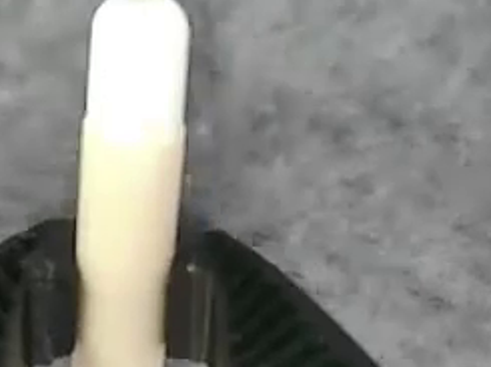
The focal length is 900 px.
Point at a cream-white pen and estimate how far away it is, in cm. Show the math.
Pixel: (131, 165)
Endpoints: (81, 284), (167, 292)
Apparent size = sqrt((167 - 81)^2 + (292 - 284)^2) = 86 px
Actual size: about 1.1 cm
Distance = focal length * actual size / apparent size = 900 * 1.1 / 86 = 11.5 cm
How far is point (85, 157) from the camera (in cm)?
11.8
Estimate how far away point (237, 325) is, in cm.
10.8
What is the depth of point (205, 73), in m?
0.116
